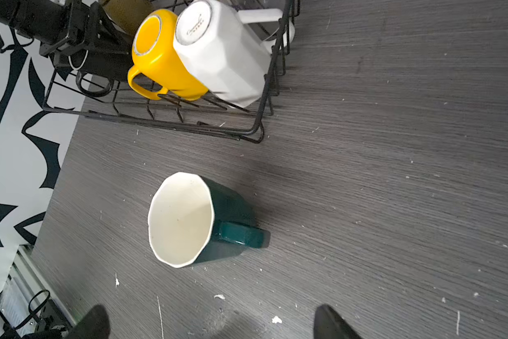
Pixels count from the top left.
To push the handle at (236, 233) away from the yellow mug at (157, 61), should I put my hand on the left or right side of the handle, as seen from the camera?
Left.

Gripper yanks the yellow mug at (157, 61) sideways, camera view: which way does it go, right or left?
Right.

